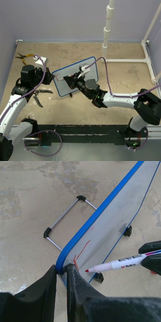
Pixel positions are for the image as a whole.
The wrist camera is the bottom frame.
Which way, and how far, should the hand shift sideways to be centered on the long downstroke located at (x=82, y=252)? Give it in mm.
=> Right by 19 millimeters.
